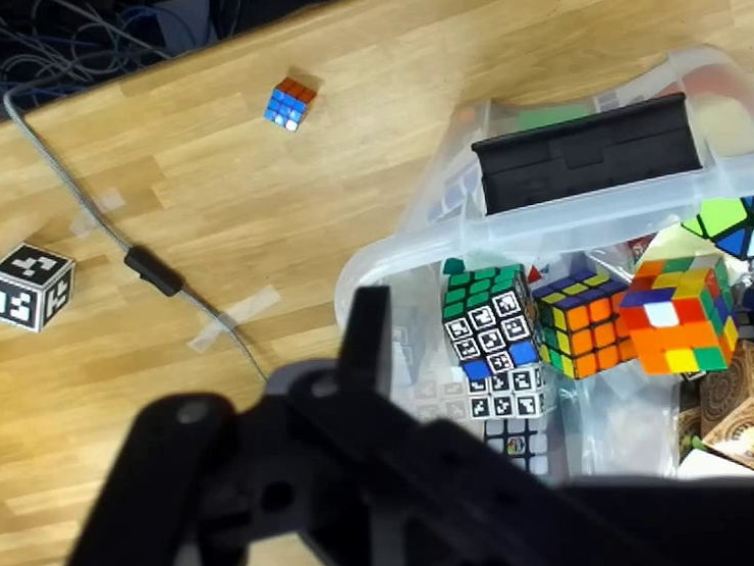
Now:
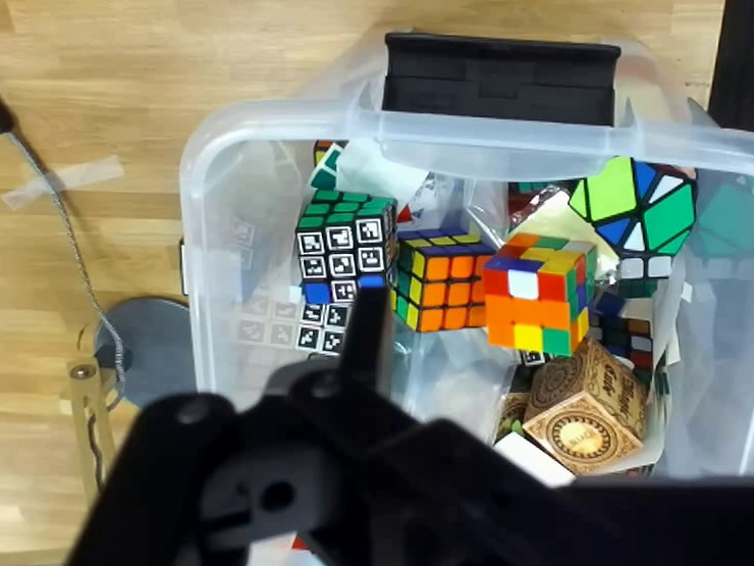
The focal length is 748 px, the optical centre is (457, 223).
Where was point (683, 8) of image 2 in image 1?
[740, 0]
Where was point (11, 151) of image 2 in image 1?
[186, 305]
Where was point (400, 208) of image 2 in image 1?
[528, 270]
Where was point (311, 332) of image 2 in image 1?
[481, 402]
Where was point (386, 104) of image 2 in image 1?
[490, 206]
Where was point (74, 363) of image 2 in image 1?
hidden
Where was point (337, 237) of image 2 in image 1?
[480, 317]
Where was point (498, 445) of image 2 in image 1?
[684, 465]
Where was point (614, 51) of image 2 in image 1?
[679, 96]
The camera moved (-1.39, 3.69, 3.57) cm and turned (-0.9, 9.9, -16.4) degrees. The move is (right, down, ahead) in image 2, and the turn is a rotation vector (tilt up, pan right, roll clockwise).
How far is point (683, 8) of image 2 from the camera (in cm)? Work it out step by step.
Same point in image 1: (740, 0)
Lens distortion: small
With the camera's turn undone = (740, 0) rotated by (0.9, -9.9, 16.4) degrees = (652, 67)
Shift in y = 67 - 8 = 59 px
Pixels from centre = 67 - 223 = -156 px
Depth = (focal length * move down - pixels from centre * move ahead) / shift = (748 * 3.69 - (-156) * 3.57) / 59 = (2760.12 - (-556.92)) / 59 = 3317.04 / 59 = 56.2 cm
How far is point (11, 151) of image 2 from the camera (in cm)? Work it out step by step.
Same point in image 1: (186, 305)
Lens distortion: small
With the camera's turn undone = (186, 305) rotated by (0.9, -9.9, 16.4) degrees = (18, 194)
Shift in y = 194 - 151 = 43 px
Pixels from centre = 194 - 223 = -29 px
Depth = (focal length * move down - pixels from centre * move ahead) / shift = (748 * 3.69 - (-29) * 3.57) / 43 = (2760.12 - (-103.53)) / 43 = 2863.65 / 43 = 66.6 cm
